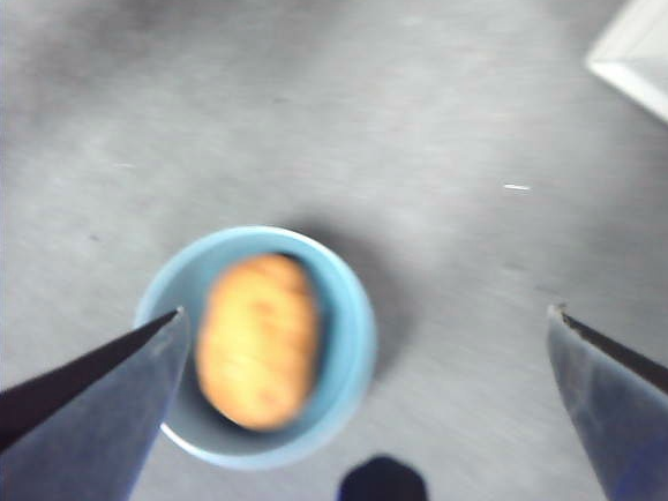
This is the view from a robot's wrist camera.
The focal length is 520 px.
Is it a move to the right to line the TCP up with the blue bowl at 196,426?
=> nope
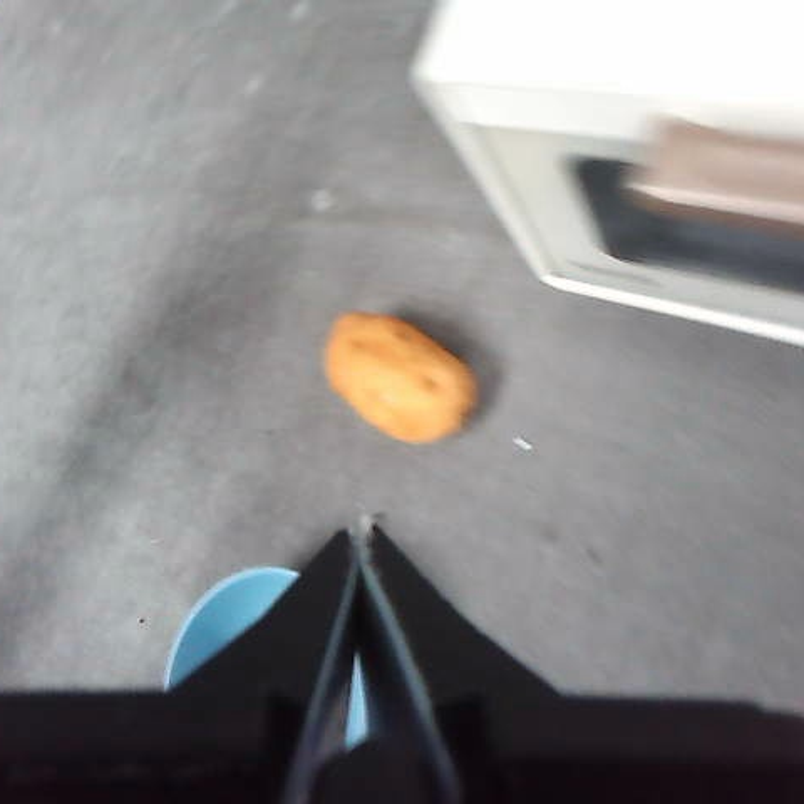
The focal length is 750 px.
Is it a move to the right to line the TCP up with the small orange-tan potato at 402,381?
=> yep
